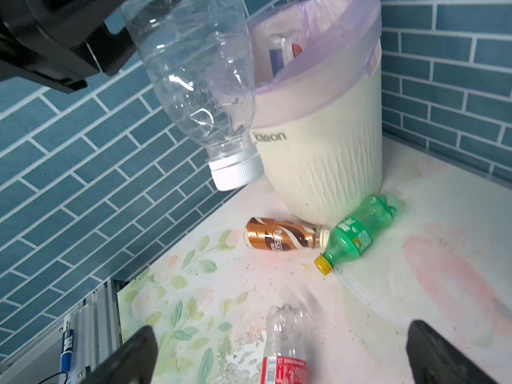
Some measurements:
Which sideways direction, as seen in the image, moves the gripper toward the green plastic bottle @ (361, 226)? right
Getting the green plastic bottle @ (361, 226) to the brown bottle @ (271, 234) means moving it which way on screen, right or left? left
